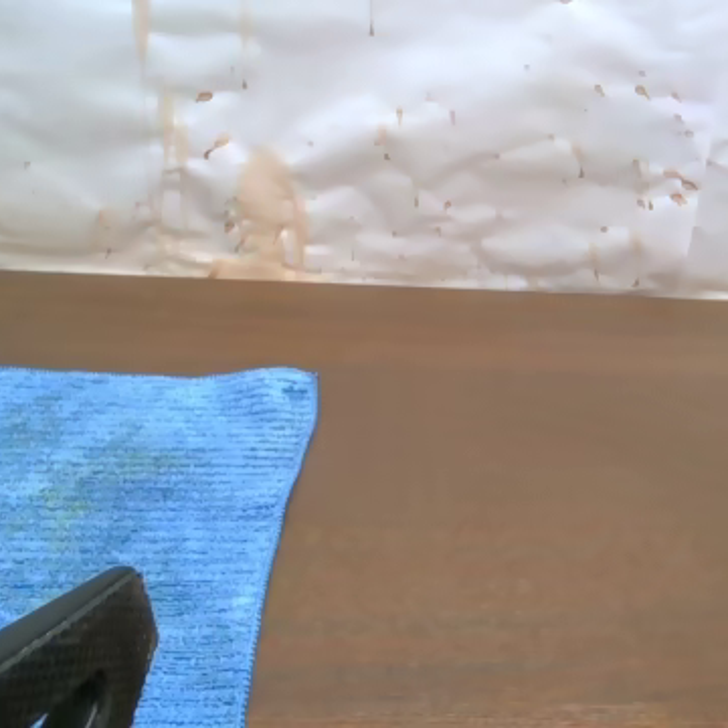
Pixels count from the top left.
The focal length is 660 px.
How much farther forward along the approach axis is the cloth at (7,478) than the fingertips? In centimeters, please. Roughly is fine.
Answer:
around 21 cm
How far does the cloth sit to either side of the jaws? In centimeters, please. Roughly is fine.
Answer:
left 25 cm
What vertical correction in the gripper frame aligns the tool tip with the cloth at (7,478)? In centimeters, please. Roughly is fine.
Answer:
down 14 cm
